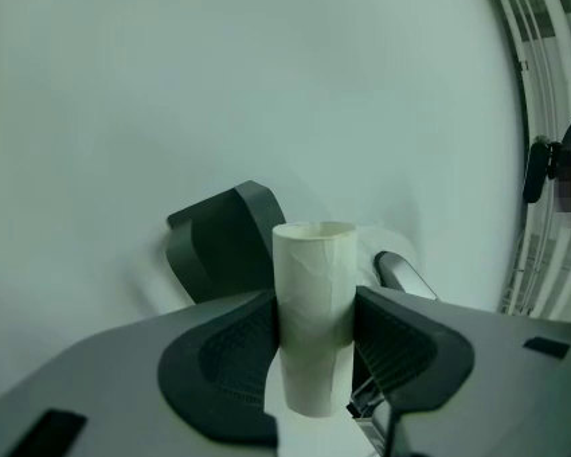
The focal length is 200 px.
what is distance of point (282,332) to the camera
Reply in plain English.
Depth: 10 centimeters.
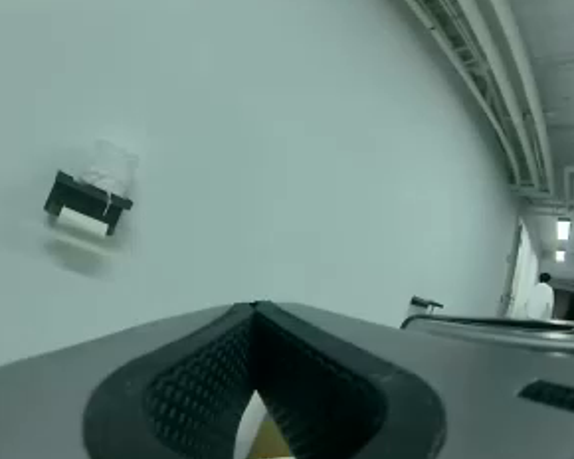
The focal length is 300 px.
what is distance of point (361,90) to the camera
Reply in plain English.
Depth: 112 centimeters.
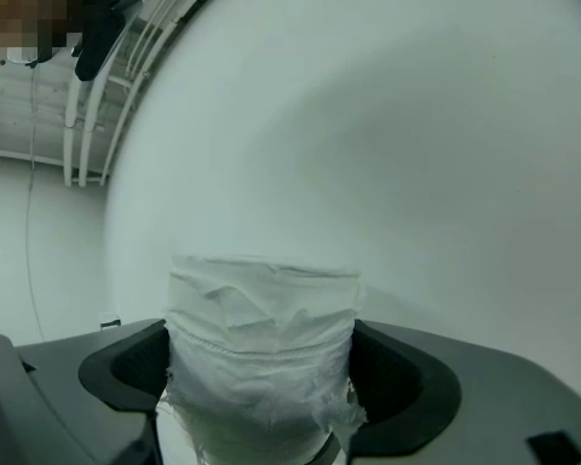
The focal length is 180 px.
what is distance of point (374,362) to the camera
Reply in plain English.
Depth: 7 centimeters.
